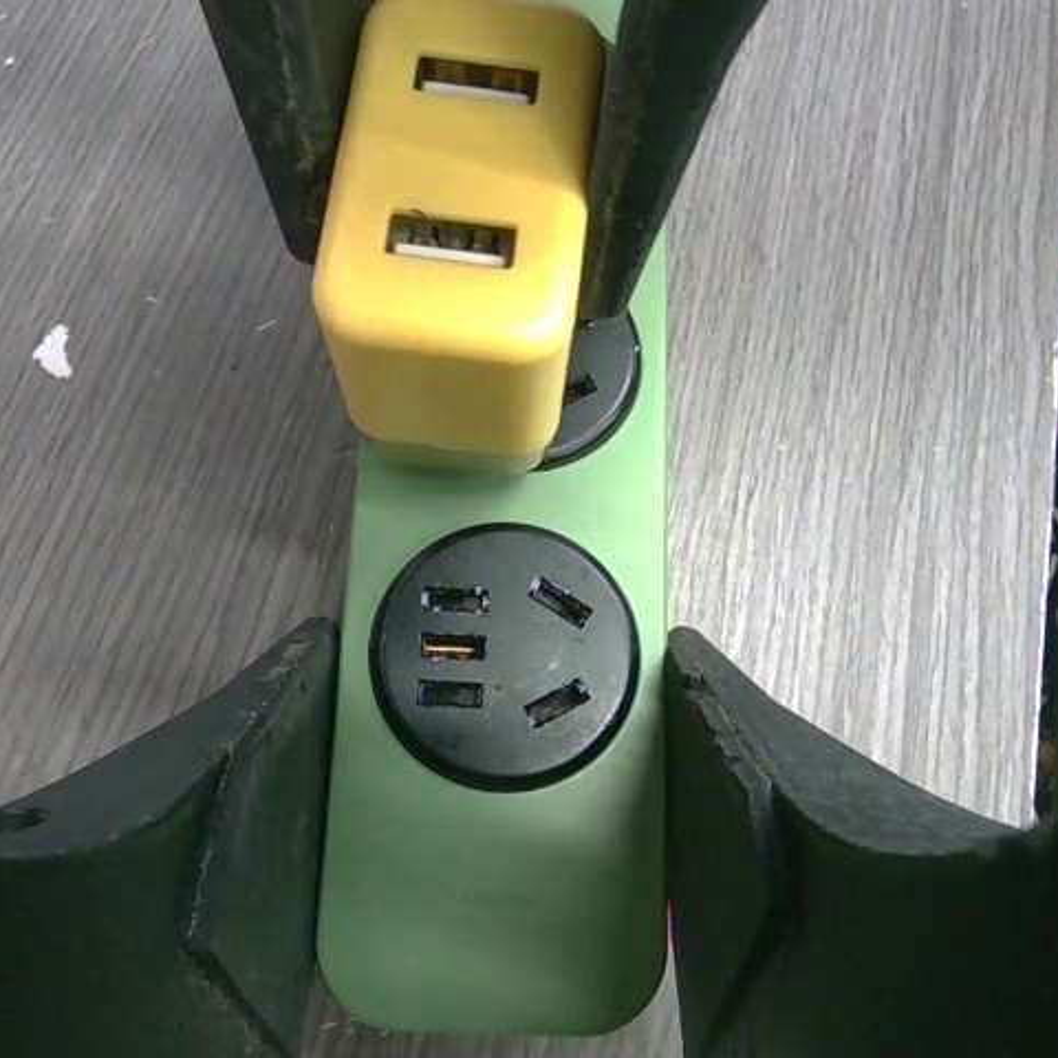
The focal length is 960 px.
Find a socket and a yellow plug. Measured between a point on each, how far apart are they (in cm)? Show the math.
Socket: at (505, 633), depth: about 12.8 cm
Yellow plug: at (452, 225), depth: about 9.4 cm
Offset in the image plane: about 4.4 cm
Depth offset = 12.8 - 9.4 = 3.4 cm
Straight-line distance = sqrt(offset in the image plane^2 + depth offset^2) = sqrt(4.4^2 + 3.4^2) = 5.6 cm
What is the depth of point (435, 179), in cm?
9.3
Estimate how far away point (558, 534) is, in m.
0.135
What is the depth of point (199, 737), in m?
0.098
